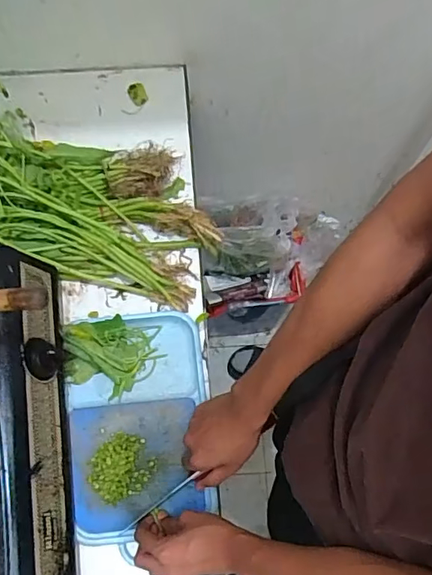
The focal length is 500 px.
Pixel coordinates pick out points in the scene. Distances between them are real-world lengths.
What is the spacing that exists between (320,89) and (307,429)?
0.68 meters

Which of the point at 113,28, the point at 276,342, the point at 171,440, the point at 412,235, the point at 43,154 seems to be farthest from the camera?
the point at 113,28

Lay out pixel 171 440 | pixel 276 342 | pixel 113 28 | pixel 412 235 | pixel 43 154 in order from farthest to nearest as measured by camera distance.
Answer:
pixel 113 28
pixel 43 154
pixel 171 440
pixel 276 342
pixel 412 235

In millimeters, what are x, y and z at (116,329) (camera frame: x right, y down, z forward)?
(-136, 68, 689)

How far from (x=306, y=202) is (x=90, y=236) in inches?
26.26

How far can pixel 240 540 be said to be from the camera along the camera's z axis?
1.605ft

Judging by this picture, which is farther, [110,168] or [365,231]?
[110,168]

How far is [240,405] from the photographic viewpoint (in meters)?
0.55

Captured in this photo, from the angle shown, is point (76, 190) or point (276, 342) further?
point (76, 190)

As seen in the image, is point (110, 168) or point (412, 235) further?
point (110, 168)

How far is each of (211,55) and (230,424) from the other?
617mm

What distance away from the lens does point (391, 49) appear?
0.91 metres

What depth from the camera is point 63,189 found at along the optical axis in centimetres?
75.8

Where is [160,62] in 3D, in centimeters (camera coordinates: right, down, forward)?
(-8.9, -33.6, 90.2)

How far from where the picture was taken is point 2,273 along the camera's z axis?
25.40 inches

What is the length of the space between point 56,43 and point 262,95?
1.130 ft

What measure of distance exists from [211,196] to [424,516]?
3.072 feet

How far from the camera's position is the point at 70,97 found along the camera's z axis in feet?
2.87

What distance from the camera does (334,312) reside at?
0.46m

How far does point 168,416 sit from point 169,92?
0.53m

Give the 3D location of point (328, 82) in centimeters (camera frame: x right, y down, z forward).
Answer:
(19.2, -32.6, 96.3)

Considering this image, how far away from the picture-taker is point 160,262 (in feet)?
2.48

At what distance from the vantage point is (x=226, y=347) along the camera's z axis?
5.098 feet
